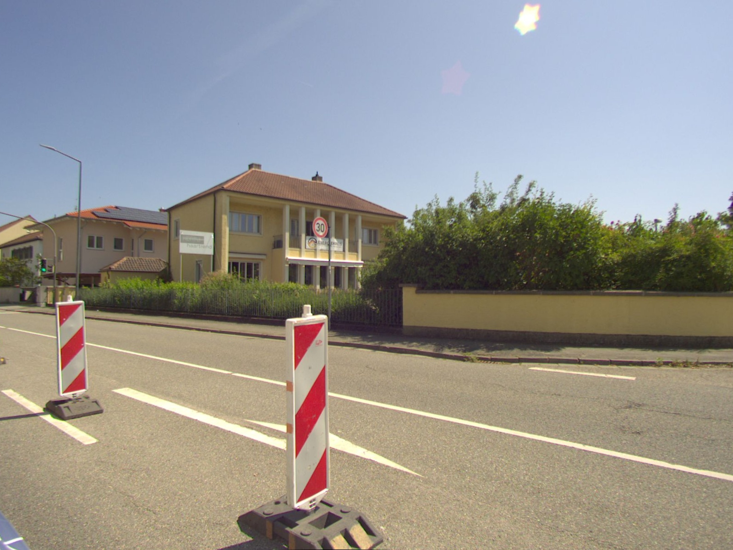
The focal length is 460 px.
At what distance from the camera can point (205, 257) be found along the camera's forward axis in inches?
1068

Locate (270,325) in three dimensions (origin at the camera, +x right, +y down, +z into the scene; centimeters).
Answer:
(-330, 167, 1544)

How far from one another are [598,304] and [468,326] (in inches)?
110

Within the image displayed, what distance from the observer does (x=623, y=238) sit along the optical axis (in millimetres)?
10872

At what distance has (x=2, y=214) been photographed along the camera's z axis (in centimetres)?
2704

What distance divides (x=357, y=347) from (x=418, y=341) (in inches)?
58.8

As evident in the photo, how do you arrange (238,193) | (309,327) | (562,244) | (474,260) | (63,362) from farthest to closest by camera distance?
1. (238,193)
2. (309,327)
3. (474,260)
4. (562,244)
5. (63,362)

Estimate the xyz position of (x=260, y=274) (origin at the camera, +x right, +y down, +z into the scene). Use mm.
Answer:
(-6890, -18, 29294)

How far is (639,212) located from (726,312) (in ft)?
10.5

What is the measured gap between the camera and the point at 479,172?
40.3ft

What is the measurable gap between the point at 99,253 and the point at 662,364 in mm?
39477

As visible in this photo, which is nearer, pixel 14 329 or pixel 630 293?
pixel 630 293

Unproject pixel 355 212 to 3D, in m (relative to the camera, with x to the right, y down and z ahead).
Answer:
(-0.81, -4.28, 32.51)

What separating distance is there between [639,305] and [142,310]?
817 inches

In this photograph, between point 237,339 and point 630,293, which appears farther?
point 237,339

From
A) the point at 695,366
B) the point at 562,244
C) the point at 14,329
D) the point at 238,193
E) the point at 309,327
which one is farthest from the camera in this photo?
the point at 238,193

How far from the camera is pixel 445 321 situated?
37.7 ft

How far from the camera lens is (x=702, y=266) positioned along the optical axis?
1025 cm

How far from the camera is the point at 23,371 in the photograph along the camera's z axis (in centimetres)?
745

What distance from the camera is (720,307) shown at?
1001 centimetres

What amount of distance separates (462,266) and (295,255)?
61.7 feet

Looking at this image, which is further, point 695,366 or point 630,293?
point 630,293

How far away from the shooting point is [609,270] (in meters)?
10.8
